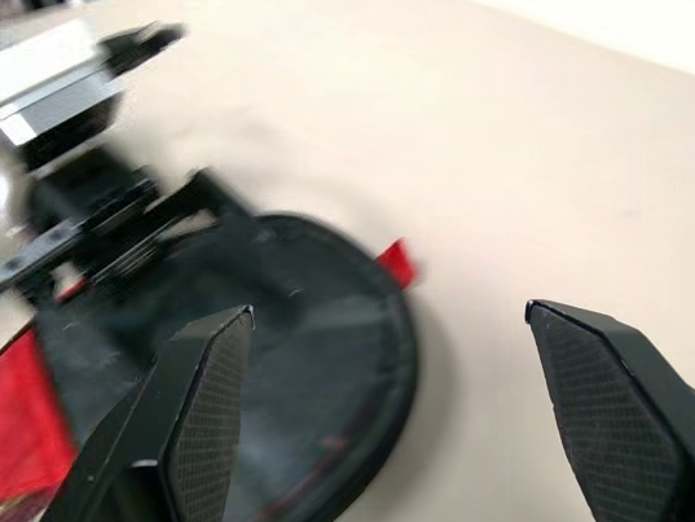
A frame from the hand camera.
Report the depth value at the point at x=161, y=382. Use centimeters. That's 6.9 centimeters.
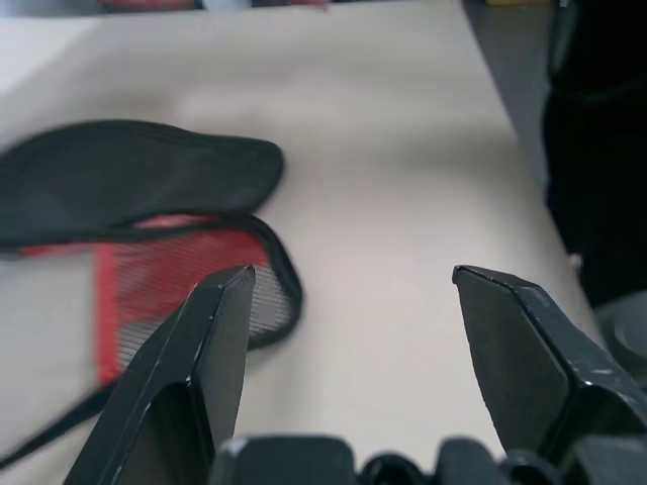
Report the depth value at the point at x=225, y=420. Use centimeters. That's 7.3 centimeters.
